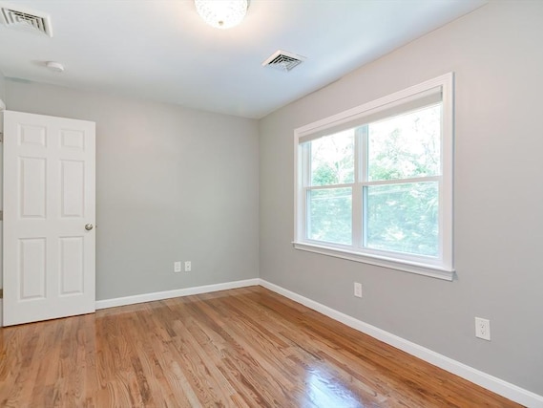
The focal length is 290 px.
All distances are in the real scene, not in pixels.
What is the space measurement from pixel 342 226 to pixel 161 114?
2.58 m

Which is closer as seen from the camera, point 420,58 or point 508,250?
point 508,250

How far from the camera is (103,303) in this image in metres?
3.20

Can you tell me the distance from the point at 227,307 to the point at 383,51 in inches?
117

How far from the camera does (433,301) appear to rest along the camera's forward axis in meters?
2.17

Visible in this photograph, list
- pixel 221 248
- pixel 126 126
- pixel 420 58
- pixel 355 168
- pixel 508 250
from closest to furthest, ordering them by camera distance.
pixel 508 250 → pixel 420 58 → pixel 355 168 → pixel 126 126 → pixel 221 248

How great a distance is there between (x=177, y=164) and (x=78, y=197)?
118 cm

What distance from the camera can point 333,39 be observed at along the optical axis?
88.9 inches

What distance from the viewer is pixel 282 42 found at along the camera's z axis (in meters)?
2.29

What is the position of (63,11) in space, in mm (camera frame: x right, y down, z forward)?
(-1396, -1285, 1869)

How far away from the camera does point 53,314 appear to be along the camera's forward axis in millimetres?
2852

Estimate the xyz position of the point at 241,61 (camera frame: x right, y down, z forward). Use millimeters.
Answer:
(-270, -1276, 2573)

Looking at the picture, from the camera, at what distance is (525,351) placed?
174cm

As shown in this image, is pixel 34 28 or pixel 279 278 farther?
pixel 279 278

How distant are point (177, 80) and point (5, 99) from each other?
5.68ft

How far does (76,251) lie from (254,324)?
79.8 inches

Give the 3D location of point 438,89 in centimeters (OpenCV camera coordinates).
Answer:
(121, -83, 215)

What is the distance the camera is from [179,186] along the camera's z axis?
3.71 metres

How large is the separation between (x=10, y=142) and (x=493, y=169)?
4025 millimetres

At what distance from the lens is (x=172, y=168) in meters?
3.66

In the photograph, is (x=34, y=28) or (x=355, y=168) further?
(x=355, y=168)

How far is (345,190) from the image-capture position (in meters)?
3.00

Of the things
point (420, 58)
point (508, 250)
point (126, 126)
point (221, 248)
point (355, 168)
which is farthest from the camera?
point (221, 248)
